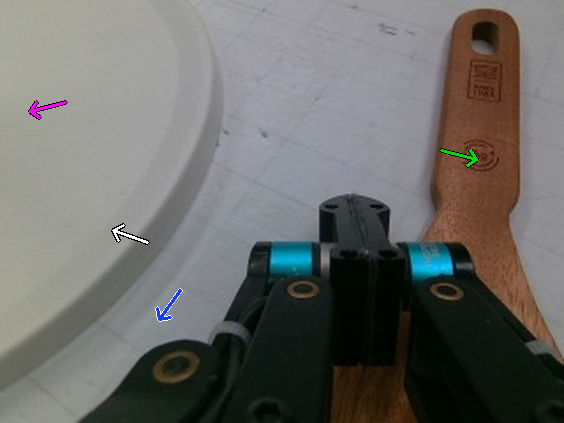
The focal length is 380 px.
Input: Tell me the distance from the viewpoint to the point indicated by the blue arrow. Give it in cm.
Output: roughly 10.8 cm
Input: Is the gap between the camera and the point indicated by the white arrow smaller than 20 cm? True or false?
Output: true
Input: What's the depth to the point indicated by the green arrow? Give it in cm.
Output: roughly 10.2 cm
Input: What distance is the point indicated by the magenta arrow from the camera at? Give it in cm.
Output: roughly 13.9 cm
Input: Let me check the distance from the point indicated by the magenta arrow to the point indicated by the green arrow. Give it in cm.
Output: roughly 14.6 cm
